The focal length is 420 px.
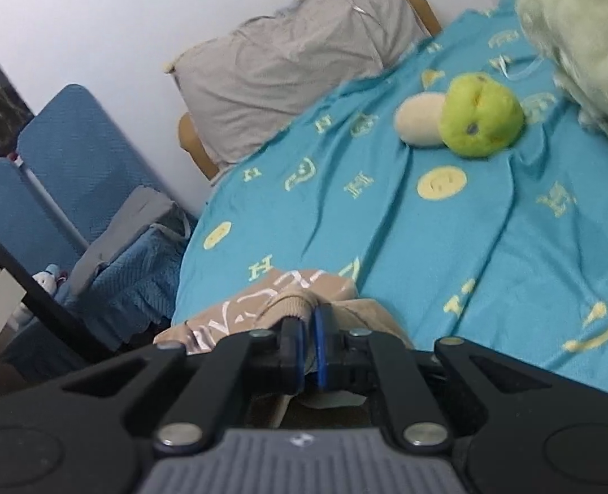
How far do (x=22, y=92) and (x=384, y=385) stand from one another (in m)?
1.614

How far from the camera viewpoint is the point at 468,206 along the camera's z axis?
1.445ft

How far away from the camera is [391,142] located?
26.04 inches

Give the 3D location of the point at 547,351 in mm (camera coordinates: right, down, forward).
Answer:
(175, 78, 260)

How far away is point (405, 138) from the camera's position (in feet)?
1.969

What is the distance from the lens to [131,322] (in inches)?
44.76

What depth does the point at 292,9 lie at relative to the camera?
1.035 metres

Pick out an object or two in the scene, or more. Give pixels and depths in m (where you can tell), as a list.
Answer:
- grey pillow (292, 50): 0.992 m
- tan garment (275, 310)
- bed (552, 248): 0.329 m

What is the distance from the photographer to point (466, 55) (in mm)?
787

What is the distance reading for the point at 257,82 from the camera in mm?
1016

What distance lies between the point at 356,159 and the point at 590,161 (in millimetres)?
389

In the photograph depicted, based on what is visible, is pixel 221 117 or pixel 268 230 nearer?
pixel 268 230

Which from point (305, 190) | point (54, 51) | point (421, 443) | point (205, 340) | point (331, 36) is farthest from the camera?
point (54, 51)

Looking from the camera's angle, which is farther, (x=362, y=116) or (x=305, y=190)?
(x=362, y=116)

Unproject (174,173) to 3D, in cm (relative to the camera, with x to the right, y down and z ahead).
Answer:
(-44.5, -24.9, 137.6)

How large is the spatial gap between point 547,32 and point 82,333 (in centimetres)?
100.3

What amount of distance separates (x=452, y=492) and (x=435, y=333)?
0.980 ft

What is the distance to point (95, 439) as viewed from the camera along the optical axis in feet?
0.175
